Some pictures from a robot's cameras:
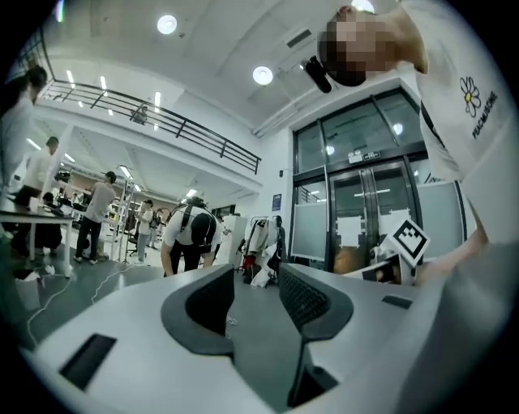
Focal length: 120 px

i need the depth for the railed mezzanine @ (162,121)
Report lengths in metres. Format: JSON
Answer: {"value_m": 2.23}
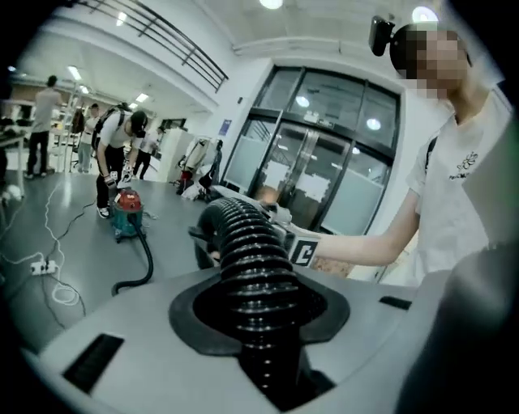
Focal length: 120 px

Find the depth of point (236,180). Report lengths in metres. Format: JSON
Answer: {"value_m": 3.18}
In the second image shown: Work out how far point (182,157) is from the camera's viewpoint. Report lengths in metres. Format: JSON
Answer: {"value_m": 3.32}
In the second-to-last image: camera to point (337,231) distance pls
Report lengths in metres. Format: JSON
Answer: {"value_m": 2.19}
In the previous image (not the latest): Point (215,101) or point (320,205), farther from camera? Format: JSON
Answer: {"value": "point (215,101)"}
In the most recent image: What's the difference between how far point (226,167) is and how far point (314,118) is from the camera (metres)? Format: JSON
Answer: {"value_m": 1.06}
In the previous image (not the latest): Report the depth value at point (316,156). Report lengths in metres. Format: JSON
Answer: {"value_m": 3.08}
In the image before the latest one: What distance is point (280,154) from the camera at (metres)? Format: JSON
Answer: {"value_m": 3.58}
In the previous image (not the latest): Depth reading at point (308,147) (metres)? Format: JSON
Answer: {"value_m": 3.36}
